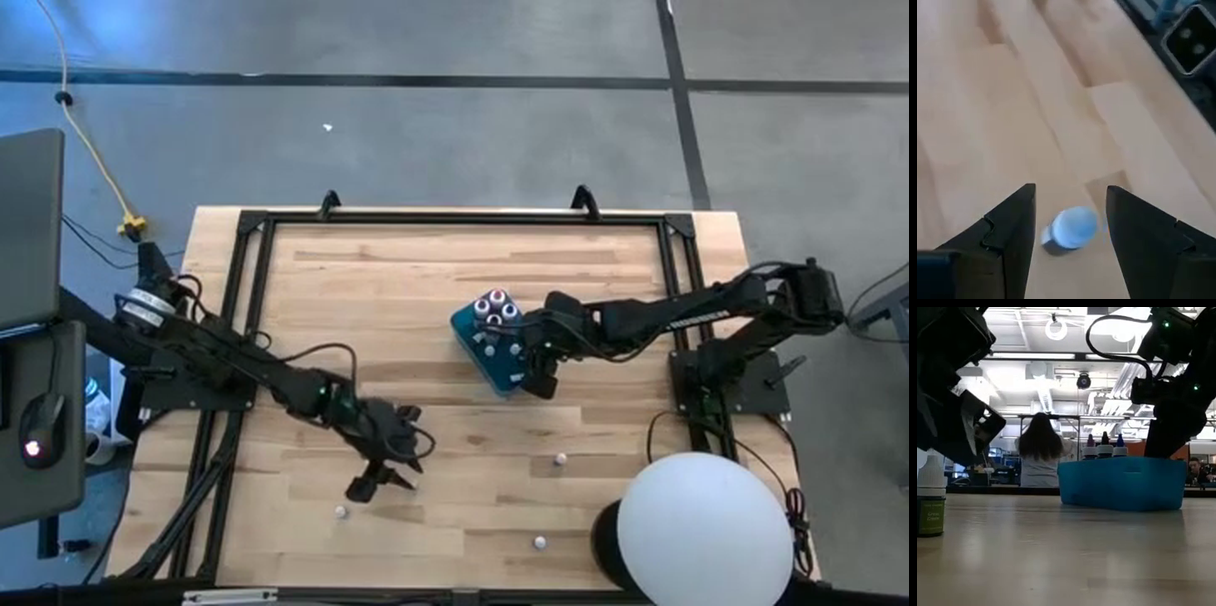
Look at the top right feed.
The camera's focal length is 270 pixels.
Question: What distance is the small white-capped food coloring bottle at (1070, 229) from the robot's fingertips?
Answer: approx 1.6 cm

